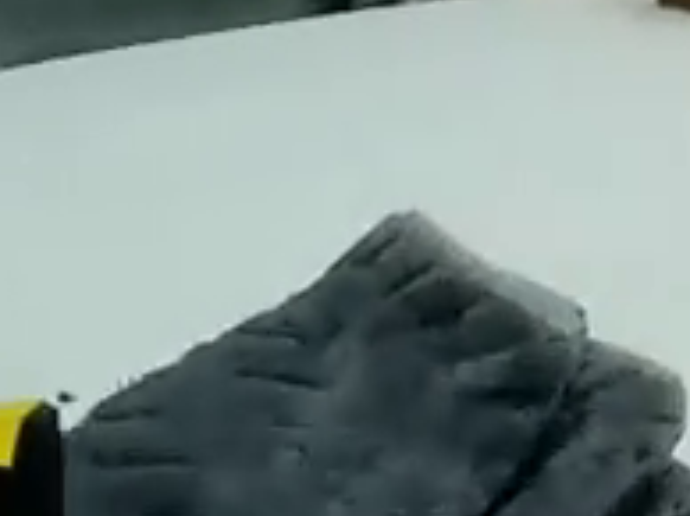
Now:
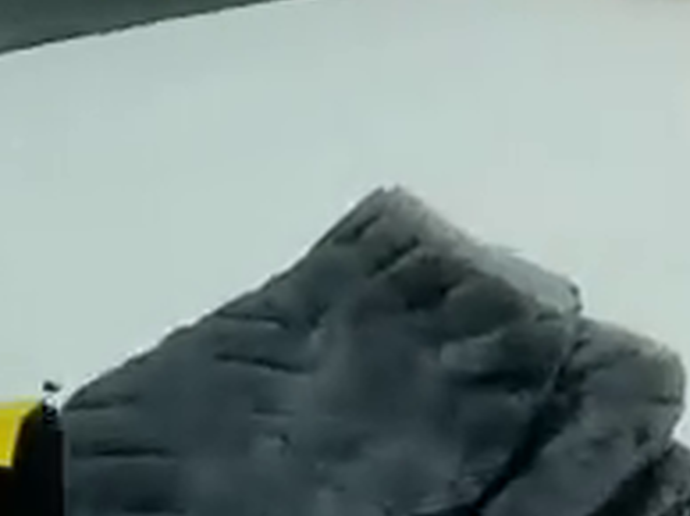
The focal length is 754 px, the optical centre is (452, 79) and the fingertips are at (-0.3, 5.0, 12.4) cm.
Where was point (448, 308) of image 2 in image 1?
[463, 328]
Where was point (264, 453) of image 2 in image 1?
[283, 465]
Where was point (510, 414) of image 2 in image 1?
[517, 429]
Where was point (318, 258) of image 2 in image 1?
[335, 278]
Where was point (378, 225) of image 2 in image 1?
[395, 248]
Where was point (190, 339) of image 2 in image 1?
[210, 355]
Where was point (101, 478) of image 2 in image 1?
[121, 487]
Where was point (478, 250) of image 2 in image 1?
[492, 274]
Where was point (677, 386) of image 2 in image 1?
[678, 405]
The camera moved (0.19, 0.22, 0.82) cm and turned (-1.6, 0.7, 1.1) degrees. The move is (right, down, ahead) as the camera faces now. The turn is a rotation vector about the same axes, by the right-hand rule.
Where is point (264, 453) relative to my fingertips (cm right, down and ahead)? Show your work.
Match in image 1: (283, 465)
Lens distortion: large, but it mostly cancels out here
Without the rotation = (283, 465) rotated by (1.6, -0.7, -1.1) degrees = (283, 443)
Parallax in x = 283 − 264 = 19 px
Pixels from centre = 283 − 452 = -169 px
Depth = (focal length × move right − pixels from centre × move ahead) / parallax = (754 × 0.19 − (-169) × 0.82) / 19 = (143.26 − (-138.58)) / 19 = 281.84 / 19 = 14.8 cm
Right of the camera ≈ -4.1 cm
Down from the camera ≈ 8.3 cm
Offset = (right, down, depth) − fingertips = (-4.1, 8.3, 14.8) − (-0.3, 5.0, 12.4) = (-3.8, 3.3, 2.4) cm
If I closed now, would that point be between the fingertips? no
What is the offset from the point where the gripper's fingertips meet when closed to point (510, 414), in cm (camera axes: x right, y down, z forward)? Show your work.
Match in image 1: (517, 429)
Lens distortion: too large to triangulate
Depth ≈ 16.2 cm
Right of the camera ≈ 1.3 cm
Down from the camera ≈ 7.8 cm
Offset = (right, down, depth) − fingertips = (1.3, 7.8, 16.2) − (-0.3, 5.0, 12.4) = (1.6, 2.8, 3.8) cm
If I closed now, would that point be between the fingertips? no
